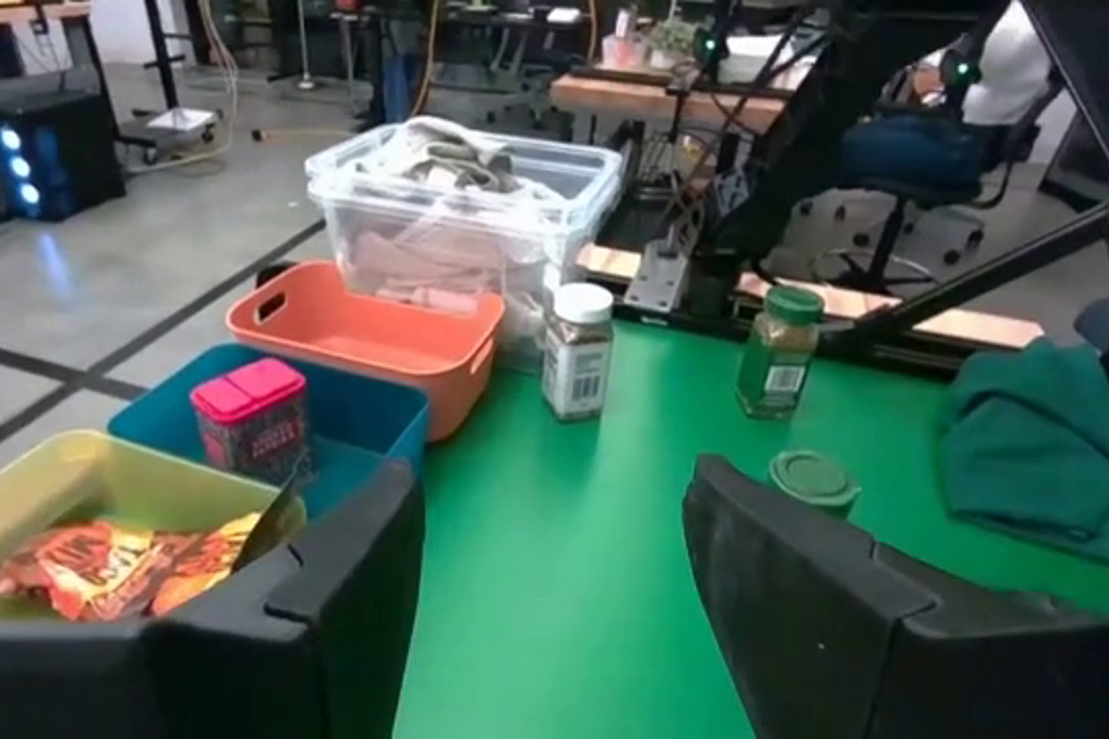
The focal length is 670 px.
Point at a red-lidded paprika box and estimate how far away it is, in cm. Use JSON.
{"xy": [249, 403], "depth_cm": 42.1}
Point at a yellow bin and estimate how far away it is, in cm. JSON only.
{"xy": [89, 475], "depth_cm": 42.4}
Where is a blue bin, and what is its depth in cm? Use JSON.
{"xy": [368, 411], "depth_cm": 49.8}
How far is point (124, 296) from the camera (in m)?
2.44
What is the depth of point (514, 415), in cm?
56.4
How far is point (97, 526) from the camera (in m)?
0.41
